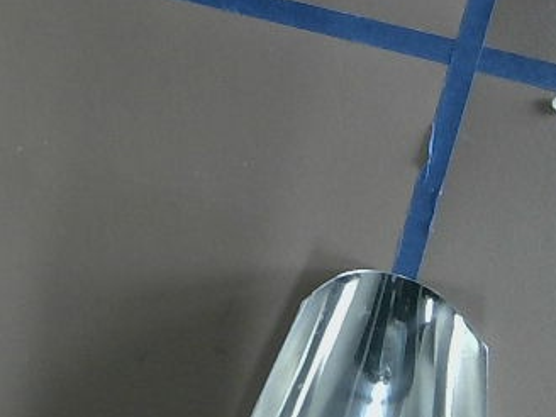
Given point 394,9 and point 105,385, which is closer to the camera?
point 394,9

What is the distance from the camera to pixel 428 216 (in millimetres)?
311

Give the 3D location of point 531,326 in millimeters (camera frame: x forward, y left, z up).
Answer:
(315, -99, -46)

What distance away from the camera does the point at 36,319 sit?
32.7 centimetres

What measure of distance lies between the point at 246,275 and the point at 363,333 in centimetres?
5.2

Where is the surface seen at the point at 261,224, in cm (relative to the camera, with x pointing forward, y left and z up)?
(31.6, 0.7, -0.6)

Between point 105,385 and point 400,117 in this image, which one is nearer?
point 400,117

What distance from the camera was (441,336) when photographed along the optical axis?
0.305 metres

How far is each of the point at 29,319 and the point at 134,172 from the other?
77 mm

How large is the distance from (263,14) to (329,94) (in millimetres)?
41

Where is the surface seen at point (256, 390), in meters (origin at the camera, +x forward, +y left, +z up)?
(0.325, 0.009, -0.074)

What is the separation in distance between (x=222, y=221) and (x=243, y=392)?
0.071 meters

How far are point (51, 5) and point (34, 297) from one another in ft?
0.396

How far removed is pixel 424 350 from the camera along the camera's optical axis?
0.304m

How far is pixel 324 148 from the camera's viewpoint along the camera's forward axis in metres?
0.311

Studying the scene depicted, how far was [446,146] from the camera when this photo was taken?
30.8 centimetres

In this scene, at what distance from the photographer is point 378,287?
308 mm

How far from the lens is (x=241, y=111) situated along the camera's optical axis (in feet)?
1.020

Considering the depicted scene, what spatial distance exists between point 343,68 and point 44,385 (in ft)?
0.590

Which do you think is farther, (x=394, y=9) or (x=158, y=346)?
(x=158, y=346)

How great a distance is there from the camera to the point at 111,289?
1.060 ft
